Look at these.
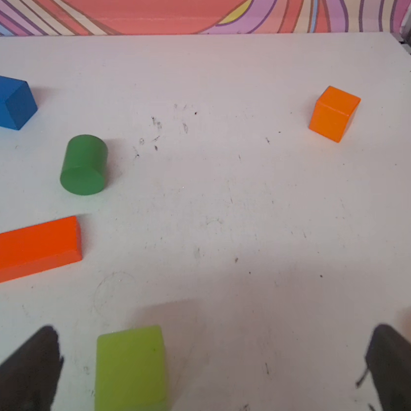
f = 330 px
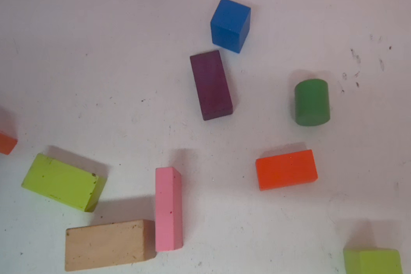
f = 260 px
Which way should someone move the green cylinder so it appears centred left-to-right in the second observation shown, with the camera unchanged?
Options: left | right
left
